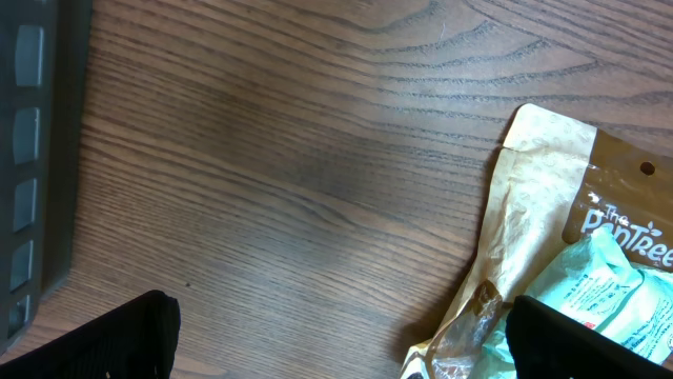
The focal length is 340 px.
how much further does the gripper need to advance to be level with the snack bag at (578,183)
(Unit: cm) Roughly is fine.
10 cm
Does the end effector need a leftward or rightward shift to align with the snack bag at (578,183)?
right
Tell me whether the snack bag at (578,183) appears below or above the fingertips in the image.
above
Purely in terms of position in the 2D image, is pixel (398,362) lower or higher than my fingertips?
lower
